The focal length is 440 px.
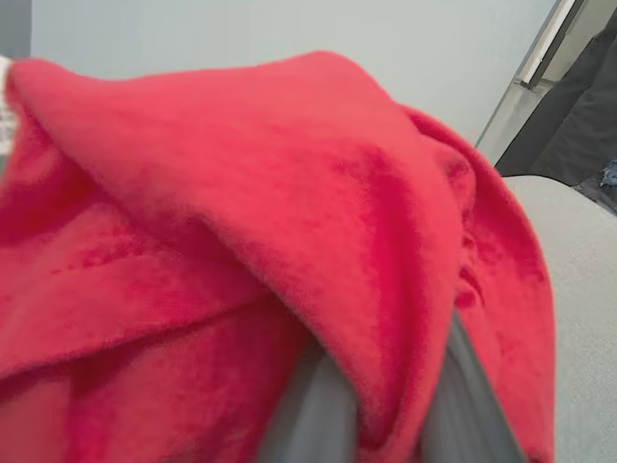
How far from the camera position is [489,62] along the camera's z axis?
2.940ft

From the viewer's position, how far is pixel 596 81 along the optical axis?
101.3 cm

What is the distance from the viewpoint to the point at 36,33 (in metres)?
0.49

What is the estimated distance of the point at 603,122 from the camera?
964 millimetres

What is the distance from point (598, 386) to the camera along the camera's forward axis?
0.38 meters

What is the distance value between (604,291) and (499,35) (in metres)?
0.59

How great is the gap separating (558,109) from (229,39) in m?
0.94

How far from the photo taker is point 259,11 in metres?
0.59

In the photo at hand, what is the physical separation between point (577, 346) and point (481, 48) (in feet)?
2.21

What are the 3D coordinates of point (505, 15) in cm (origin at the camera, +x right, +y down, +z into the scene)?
(39.8, -44.1, 82.5)

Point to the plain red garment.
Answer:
[202, 248]

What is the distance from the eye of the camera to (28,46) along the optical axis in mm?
502

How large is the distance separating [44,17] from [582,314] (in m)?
0.67

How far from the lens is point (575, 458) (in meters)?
0.31

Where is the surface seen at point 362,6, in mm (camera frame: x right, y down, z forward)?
(82, -346, 653)
